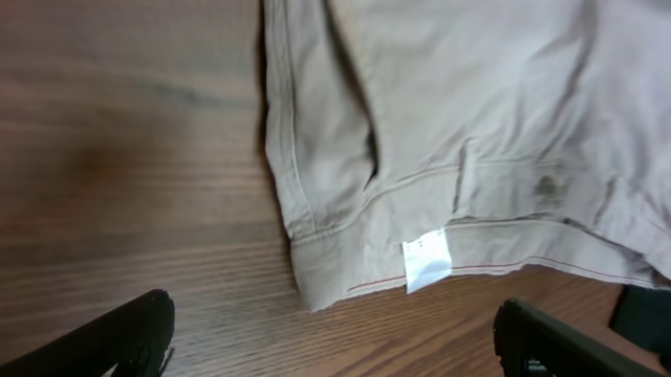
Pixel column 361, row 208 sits 8.0in from the camera.
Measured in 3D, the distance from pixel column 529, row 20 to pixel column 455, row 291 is 8.3in.
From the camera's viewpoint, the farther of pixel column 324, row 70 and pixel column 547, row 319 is pixel column 324, row 70.
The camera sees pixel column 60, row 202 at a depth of 5.4in.
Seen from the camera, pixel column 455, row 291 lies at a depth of 9.8in.
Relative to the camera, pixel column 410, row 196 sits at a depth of 8.7in.
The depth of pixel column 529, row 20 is 10.0in.
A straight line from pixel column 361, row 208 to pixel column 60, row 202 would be 5.7in long.
